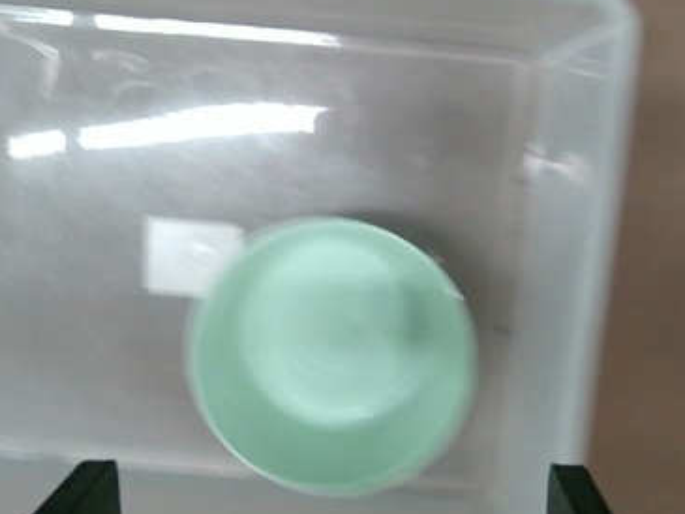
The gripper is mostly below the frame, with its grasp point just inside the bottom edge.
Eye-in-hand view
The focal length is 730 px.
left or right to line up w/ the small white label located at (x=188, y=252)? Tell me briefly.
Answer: My answer: left.
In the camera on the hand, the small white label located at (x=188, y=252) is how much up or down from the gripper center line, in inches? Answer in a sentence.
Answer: Go 1.4 in up.
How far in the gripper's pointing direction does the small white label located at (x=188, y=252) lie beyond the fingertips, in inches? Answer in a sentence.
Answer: That'd be 7.4 in.
